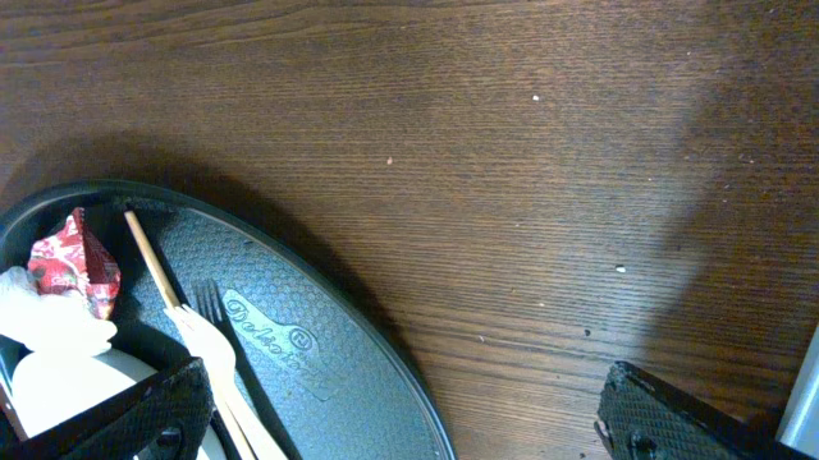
Putting the fork at x=243, y=414 and the white tissue at x=49, y=321 in a lunchbox without changing their sideways order in the image, on which side does the fork at x=243, y=414 end up: left or right? -> Right.
Which half of the photo would a careless crop have to discard to lose the white tissue at x=49, y=321, left or right? -> Left.
Which way should the fork at x=243, y=414 slide to reach the nearer side edge of the photo, right or left? -> Left.
